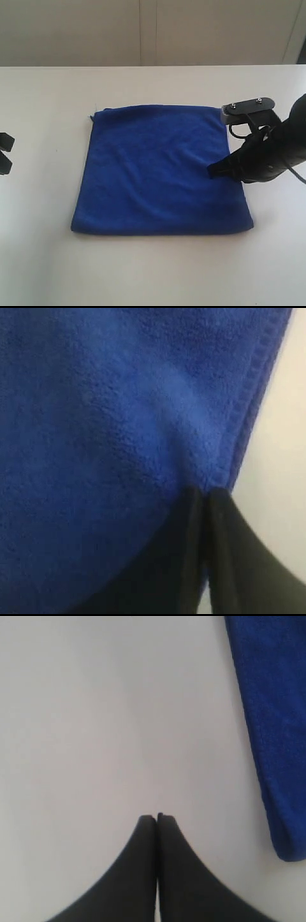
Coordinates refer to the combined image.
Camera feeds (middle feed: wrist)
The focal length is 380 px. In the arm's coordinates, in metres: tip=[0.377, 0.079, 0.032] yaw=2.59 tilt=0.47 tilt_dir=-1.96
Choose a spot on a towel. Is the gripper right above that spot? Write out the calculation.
Towel: at (98, 402)
Going straight down, the gripper lands at: (206, 507)
Error right in the picture ≈ -0.041 m
Error up in the picture ≈ 0.038 m
Picture right, in the arm's axes = (cos(yaw), sin(yaw)) = (cos(2.59), sin(2.59)) = (-0.852, 0.524)
Picture up, in the arm's axes = (-sin(yaw), cos(yaw)) = (-0.524, -0.852)
Move = error right * picture right + error up * picture up = -0.041 * (-0.852, 0.524) + 0.038 * (-0.524, -0.852) = (0.015, -0.054) m
Target = tip + move = (0.377, 0.079) + (0.015, -0.054) = (0.392, 0.025) m
Distance to move = sqrt(0.015^2 + (-0.054)^2) = 0.056 m
Lined up (within 0.02 m)? 0.056 >= 0.02, so no
